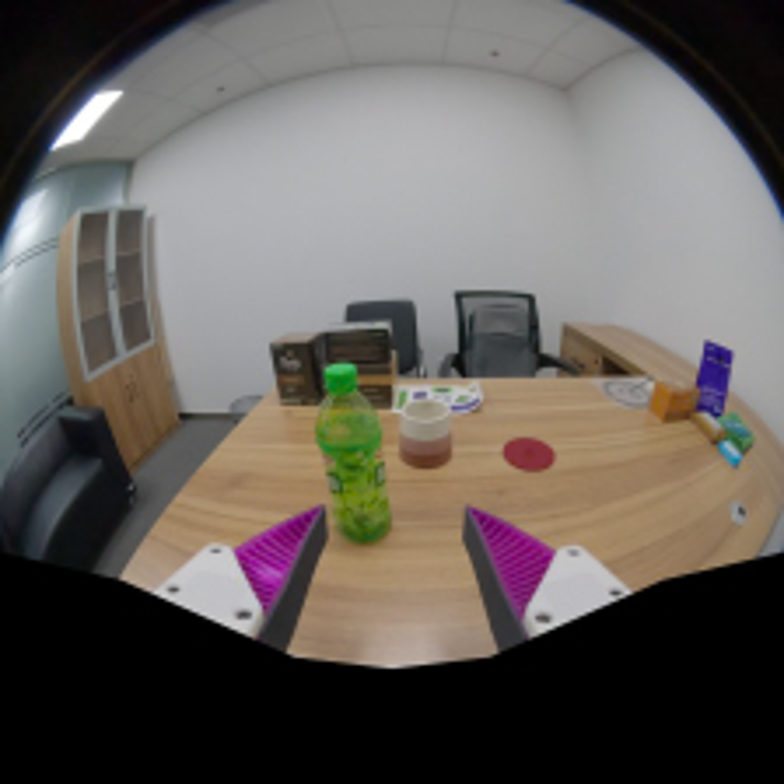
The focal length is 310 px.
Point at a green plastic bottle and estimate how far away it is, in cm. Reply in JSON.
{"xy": [348, 425], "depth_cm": 26.7}
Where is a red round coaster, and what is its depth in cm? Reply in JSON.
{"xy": [519, 453], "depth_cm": 45.4}
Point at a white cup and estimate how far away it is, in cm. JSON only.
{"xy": [425, 425], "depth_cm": 42.0}
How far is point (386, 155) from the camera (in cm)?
141.0
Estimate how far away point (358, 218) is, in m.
1.58
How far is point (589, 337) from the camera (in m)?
1.13
